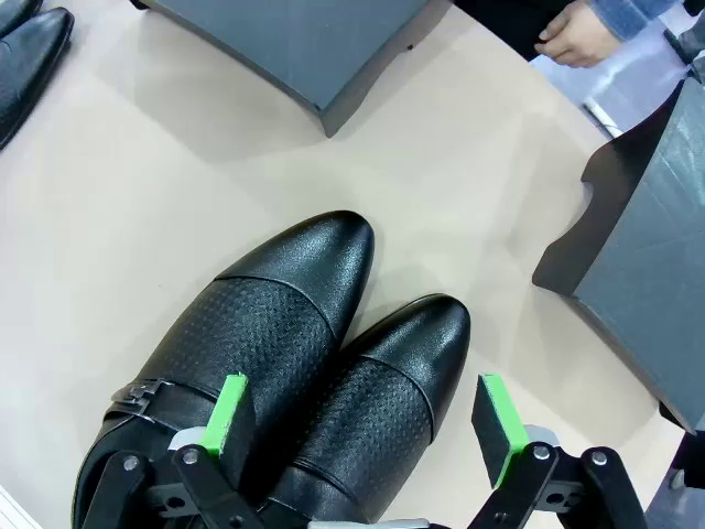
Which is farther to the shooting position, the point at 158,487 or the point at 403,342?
the point at 403,342

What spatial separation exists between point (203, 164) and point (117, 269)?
9.5cm

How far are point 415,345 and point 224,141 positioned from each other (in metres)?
0.192

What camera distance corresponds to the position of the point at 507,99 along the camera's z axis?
1.032ft

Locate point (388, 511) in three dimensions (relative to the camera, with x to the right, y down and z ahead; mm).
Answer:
(25, 170, 247)

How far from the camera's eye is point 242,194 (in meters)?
0.264

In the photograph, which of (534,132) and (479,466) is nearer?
(479,466)

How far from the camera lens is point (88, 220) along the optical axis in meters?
0.242

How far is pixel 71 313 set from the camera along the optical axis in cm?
23.1

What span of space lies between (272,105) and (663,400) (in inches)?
15.54

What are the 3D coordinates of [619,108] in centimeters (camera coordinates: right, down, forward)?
(99.2, -60.9, 116.3)

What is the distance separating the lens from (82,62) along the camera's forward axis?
0.837 feet

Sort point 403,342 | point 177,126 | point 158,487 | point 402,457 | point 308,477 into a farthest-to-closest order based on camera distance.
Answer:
1. point 177,126
2. point 403,342
3. point 402,457
4. point 308,477
5. point 158,487

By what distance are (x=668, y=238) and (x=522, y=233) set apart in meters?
0.119

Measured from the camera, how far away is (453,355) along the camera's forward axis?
232 millimetres

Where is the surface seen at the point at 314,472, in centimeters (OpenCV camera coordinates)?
(-1.8, 9.4, 17.0)

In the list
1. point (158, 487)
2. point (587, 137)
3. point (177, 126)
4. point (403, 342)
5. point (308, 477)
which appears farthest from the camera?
point (587, 137)

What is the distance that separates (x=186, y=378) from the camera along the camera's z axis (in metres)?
0.177

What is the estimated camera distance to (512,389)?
0.903 feet

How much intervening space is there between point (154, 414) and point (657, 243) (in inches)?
13.00

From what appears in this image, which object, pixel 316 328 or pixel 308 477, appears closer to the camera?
pixel 308 477

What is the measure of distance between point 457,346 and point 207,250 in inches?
6.80

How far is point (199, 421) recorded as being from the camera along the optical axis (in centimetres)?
16.2
